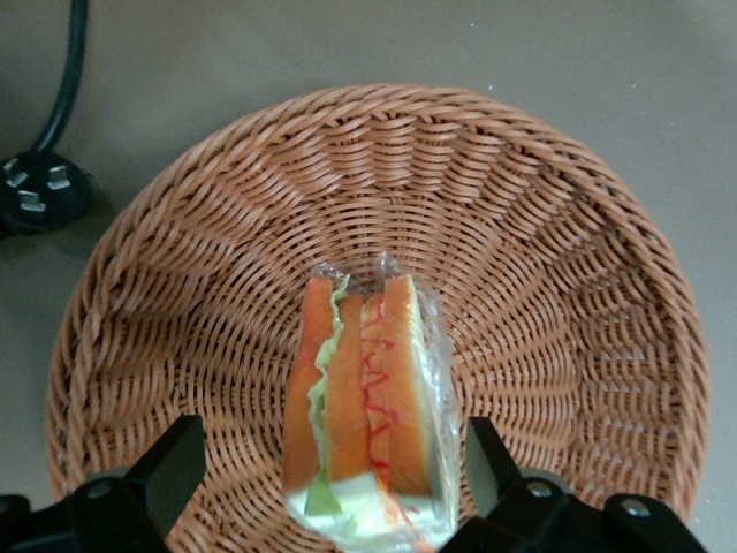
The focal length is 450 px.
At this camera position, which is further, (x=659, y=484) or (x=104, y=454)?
(x=659, y=484)

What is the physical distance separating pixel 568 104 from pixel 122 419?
287 millimetres

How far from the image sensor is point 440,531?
0.13m

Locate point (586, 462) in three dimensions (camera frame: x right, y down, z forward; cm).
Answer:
(11.7, 9.8, 24.1)

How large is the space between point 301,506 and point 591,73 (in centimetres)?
27.4

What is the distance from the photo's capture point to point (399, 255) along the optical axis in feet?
0.76

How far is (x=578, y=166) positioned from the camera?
0.20 m

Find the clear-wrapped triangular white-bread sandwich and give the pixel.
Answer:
(369, 403)

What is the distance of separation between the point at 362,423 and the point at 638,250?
0.503 ft

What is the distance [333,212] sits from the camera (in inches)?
9.07

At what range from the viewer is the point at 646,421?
22.1cm

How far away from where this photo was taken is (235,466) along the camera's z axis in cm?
22.9

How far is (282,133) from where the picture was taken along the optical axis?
188mm

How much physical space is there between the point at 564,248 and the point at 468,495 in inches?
5.58

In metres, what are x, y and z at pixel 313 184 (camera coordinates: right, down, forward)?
(-0.029, -0.049, 0.223)

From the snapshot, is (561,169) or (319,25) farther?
(319,25)

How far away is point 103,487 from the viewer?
105 mm

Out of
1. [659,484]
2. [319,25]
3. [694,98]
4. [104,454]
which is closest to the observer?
[104,454]
